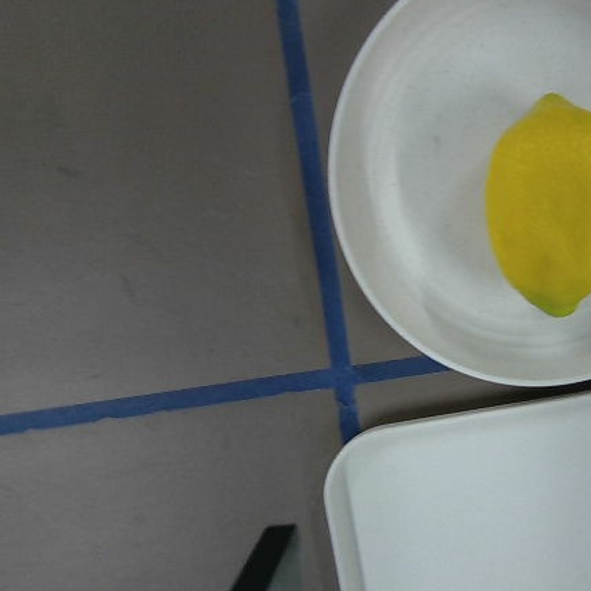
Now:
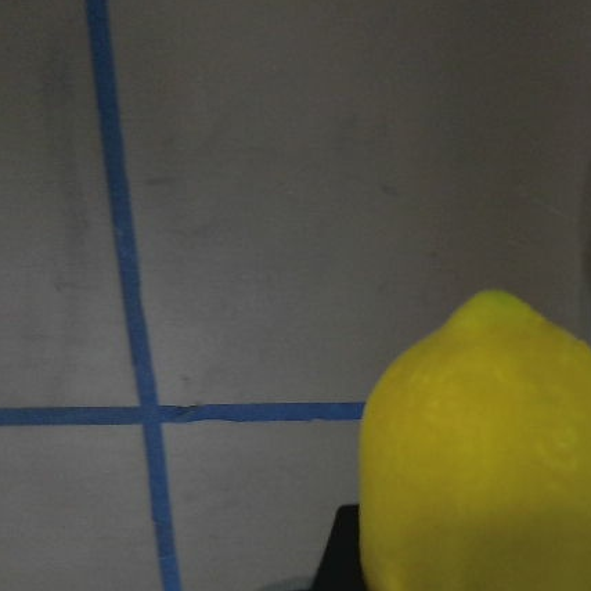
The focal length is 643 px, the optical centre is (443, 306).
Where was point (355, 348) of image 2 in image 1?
[63, 343]
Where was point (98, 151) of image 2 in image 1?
out of view
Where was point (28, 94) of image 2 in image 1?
out of view
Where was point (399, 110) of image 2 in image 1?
[61, 80]
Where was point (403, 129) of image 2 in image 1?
[70, 101]
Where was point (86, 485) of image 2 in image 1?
out of view
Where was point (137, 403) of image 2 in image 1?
out of view
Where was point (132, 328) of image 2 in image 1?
out of view
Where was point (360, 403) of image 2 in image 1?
[81, 403]
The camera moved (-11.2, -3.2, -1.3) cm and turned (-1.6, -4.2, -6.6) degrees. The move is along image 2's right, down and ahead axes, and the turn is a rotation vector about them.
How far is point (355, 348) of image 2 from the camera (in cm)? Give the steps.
Same point in image 1: (63, 343)
Lens distortion: small
Without the rotation = (63, 343) rotated by (1.6, 4.2, 6.6) degrees = (123, 284)
Shift in x = 123 - 355 = -232 px
Pixels from centre = 123 - 443 = -320 px
Depth = (focal length × move right - pixels from centre × move ahead) / shift = (643 × (-11.2) - (-320) × (-1.3)) / (-232) = (-7201.6 - 416) / (-232) = -7617.6 / (-232) = 32.8 cm
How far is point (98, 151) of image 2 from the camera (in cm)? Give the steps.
Same point in image 1: out of view, so can't triangulate
Depth ≈ 30.3 cm
